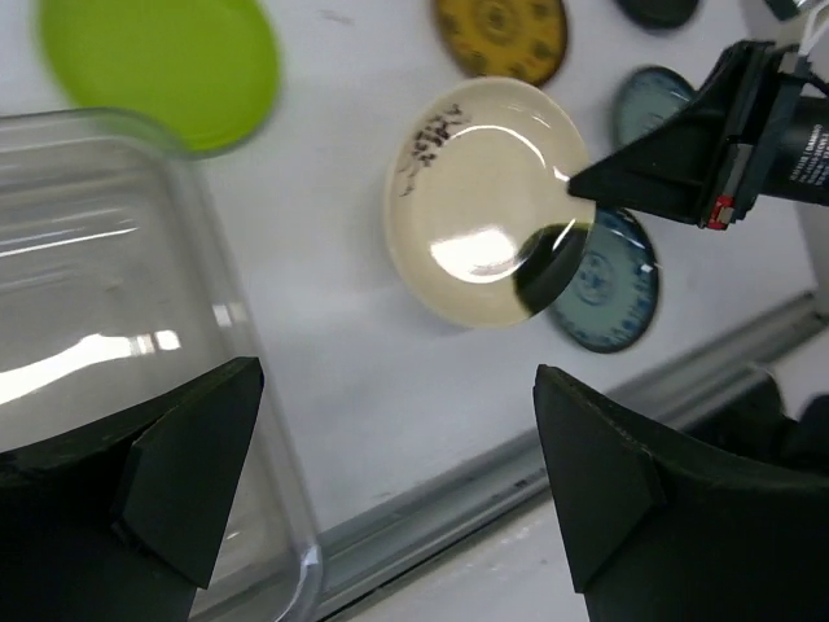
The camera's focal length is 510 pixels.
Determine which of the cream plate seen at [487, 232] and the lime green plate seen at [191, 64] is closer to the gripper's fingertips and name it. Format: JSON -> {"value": "cream plate"}
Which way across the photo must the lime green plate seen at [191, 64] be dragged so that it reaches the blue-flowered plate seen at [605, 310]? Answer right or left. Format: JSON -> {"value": "right"}
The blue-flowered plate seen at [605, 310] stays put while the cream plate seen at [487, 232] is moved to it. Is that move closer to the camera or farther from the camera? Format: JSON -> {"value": "farther"}
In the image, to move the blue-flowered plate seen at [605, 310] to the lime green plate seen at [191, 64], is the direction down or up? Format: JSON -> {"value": "up"}
